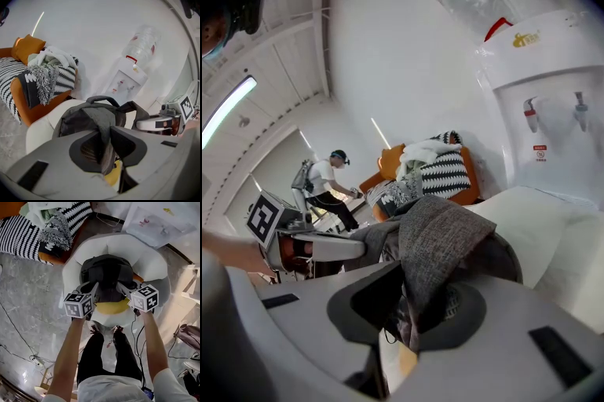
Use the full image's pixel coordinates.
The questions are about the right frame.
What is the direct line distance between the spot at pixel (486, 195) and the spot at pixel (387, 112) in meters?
1.223
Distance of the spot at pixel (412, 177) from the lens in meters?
0.538
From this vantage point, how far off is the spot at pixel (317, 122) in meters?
2.038
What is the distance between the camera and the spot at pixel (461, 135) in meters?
0.619
